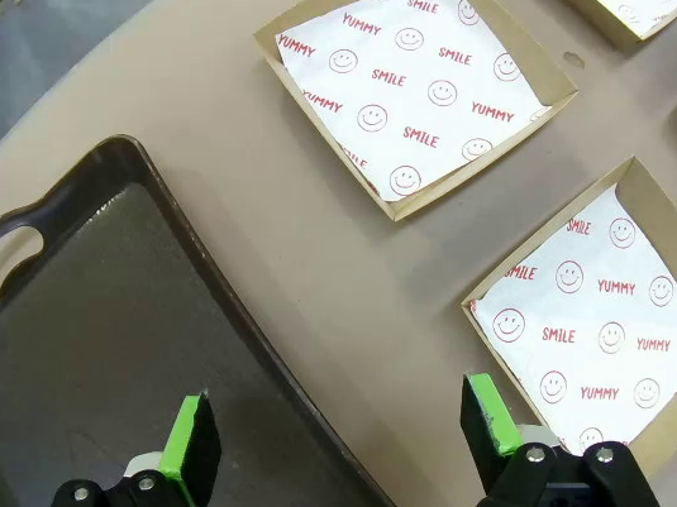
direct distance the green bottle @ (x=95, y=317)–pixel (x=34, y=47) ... No green bottle in view.
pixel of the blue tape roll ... Not in the image.
